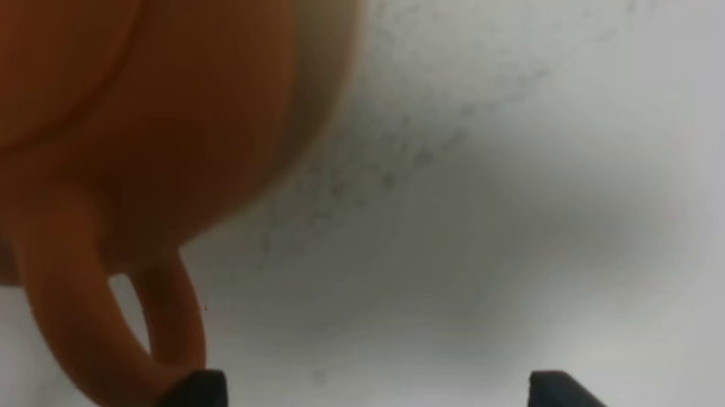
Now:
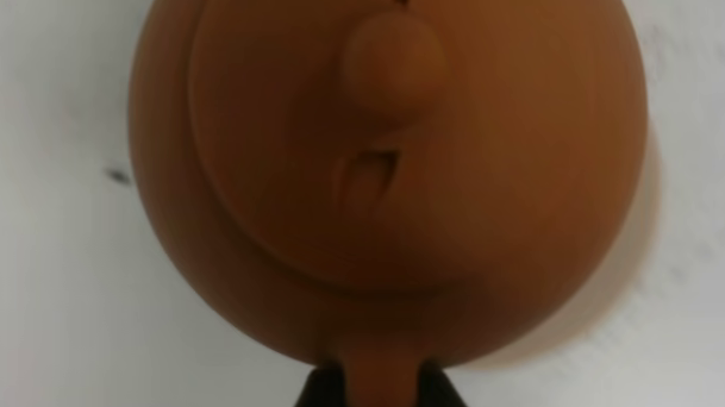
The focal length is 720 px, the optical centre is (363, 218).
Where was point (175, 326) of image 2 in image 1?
out of view
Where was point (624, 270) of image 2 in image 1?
[286, 152]
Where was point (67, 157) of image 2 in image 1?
out of view
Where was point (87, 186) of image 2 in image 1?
out of view
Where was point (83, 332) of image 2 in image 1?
out of view
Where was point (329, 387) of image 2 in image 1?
on the gripper
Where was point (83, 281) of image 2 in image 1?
out of view
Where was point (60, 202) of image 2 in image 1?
out of view
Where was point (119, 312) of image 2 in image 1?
out of view
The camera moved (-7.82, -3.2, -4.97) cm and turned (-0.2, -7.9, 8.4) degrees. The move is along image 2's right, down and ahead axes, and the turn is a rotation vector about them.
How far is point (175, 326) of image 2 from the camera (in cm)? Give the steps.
Match in image 1: out of view, so can't triangulate
Depth ≈ 24.8 cm
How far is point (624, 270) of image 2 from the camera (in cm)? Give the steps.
Match in image 1: (286, 152)
Lens distortion: small
Corrected for the turn = (286, 152) rotated by (0.2, 7.9, -8.4) degrees = (376, 155)
Parallax in x = 376 − 624 = -248 px
Pixels from centre = 376 − 363 = 13 px
Depth = (focal length × move right − pixels from centre × move ahead) / parallax = (720 × (-7.82) − 13 × (-4.97)) / (-248) = (-5630.4 − (-64.61)) / (-248) = -5565.79 / (-248) = 22.4 cm
